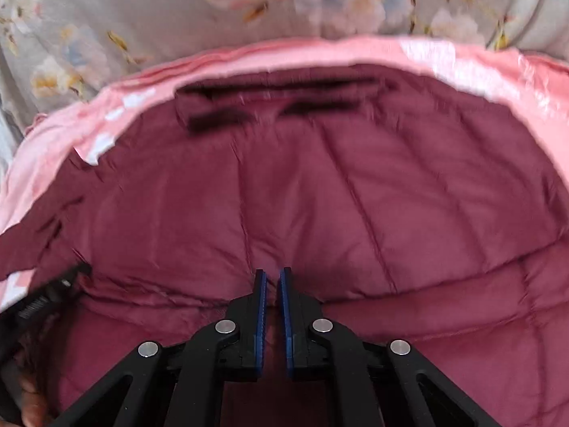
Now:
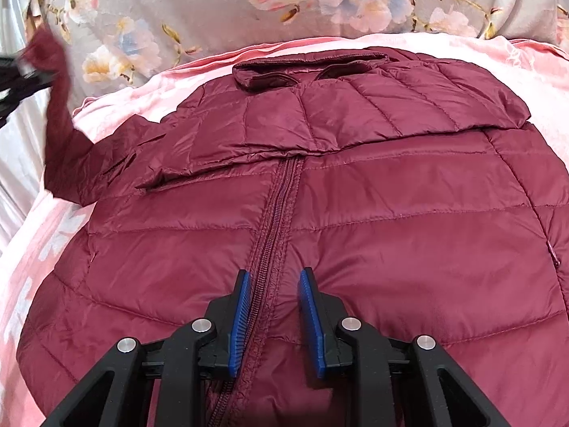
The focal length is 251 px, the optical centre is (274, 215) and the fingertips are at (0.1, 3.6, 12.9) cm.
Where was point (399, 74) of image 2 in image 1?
[403, 125]
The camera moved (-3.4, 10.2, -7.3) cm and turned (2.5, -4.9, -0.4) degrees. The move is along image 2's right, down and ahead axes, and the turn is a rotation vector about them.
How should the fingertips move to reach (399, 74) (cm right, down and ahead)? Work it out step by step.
In image 1: (403, 125)
Lens distortion: too large to triangulate
Depth ≈ 22.7 cm
Right of the camera ≈ 14.4 cm
Down from the camera ≈ -16.2 cm
From the fingertips = (right, down, depth) − fingertips = (14.4, -16.2, 22.7) − (0.1, 3.6, 12.9) = (14.3, -19.8, 9.8) cm
Would the fingertips close on that exact spot? no
